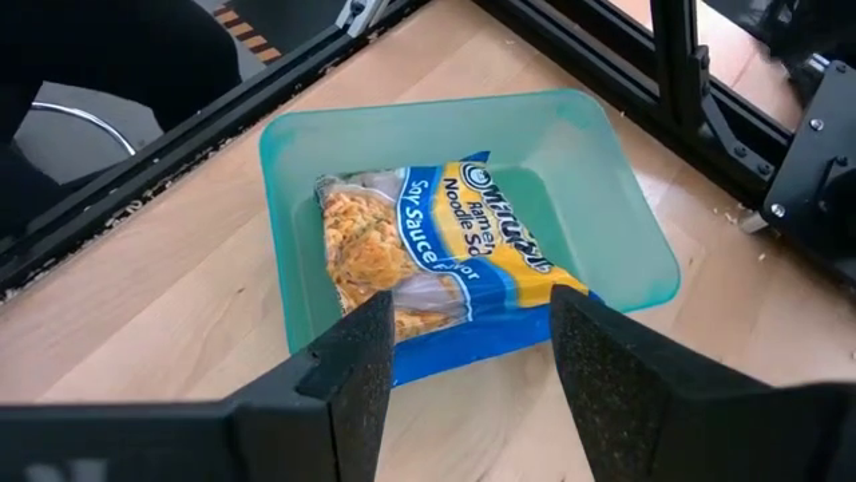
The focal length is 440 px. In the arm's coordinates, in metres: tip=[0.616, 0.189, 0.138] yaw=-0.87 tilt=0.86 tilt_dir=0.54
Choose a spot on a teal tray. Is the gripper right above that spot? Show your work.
Teal tray: at (301, 147)
Where the gripper would land: (397, 396)
Offset right in the image ~ -0.066 m
Offset up in the image ~ 0.134 m
Image right, in the arm's axes = (cos(yaw), sin(yaw)) = (cos(-0.87), sin(-0.87)) = (0.645, -0.764)
Image up, in the arm's axes = (-sin(yaw), cos(yaw)) = (0.764, 0.645)
Move = offset right * image right + offset up * image up = -0.066 * (0.645, -0.764) + 0.134 * (0.764, 0.645) = (0.060, 0.137) m
Target = tip + move = (0.616, 0.189) + (0.060, 0.137) = (0.676, 0.326) m
Length of the move = sqrt(0.060**2 + 0.137**2) = 0.150 m
Lined up (within 0.02 m)? 0.150 >= 0.02, so no
